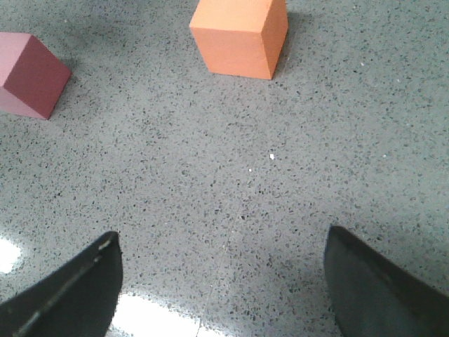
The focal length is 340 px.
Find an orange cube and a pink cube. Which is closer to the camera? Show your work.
Orange cube: pixel (239, 34), depth: about 26.8 cm
Pink cube: pixel (33, 76), depth: about 33.1 cm
Compare the depths: 26.8 < 33.1
Closer to the camera: orange cube
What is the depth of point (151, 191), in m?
0.297
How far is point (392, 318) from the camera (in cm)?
7.6
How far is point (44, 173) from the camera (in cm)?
33.1
